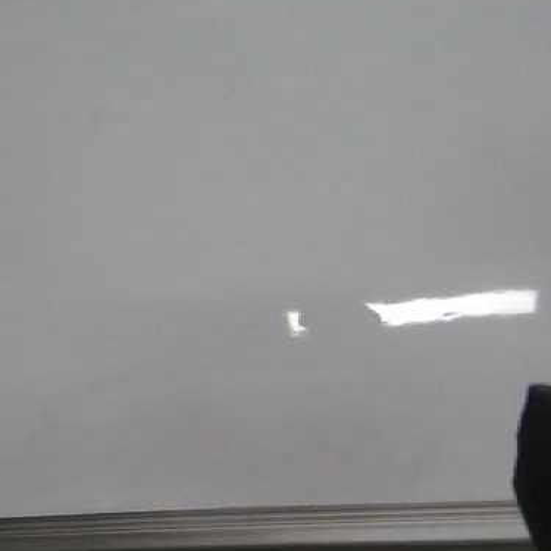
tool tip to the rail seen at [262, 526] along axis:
179 millimetres.
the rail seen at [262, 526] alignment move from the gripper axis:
6 millimetres to the right, 175 millimetres down.
